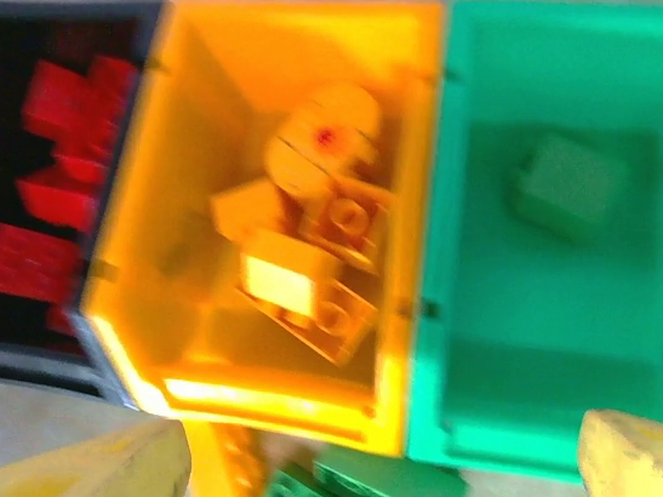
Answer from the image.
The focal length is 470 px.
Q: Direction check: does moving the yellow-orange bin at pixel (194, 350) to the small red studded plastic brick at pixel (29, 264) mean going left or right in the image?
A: left
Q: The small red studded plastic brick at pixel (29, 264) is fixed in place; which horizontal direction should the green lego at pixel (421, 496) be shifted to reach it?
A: left
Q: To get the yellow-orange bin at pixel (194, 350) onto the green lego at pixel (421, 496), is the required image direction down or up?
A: down
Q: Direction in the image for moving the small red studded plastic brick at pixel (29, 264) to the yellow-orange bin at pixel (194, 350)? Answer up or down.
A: down
